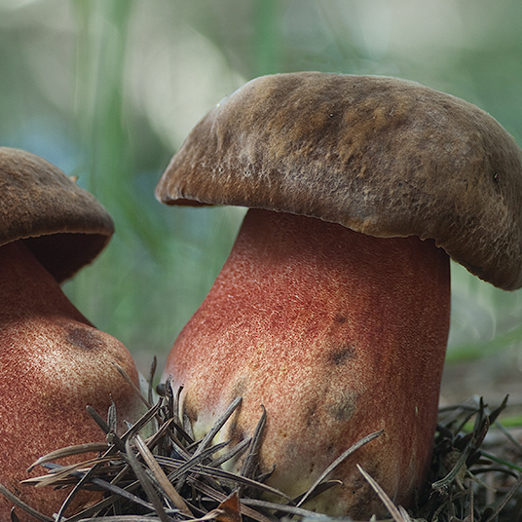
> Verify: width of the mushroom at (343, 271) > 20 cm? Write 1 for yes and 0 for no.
0
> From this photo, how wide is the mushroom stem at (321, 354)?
About 6.9 cm
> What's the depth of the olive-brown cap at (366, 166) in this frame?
About 16.8 cm
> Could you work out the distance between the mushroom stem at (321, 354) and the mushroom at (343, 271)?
About 2.2 cm
